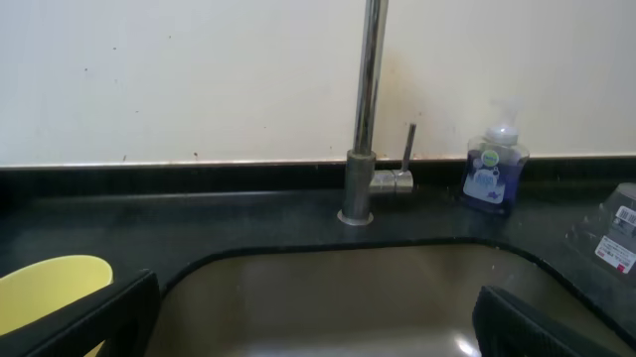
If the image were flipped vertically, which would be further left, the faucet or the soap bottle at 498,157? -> the faucet
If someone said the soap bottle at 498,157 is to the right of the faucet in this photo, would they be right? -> yes
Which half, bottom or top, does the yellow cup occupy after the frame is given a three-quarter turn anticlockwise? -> top
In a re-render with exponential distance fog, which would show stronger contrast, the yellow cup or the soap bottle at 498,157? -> the yellow cup
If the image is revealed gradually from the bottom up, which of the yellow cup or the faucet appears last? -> the faucet
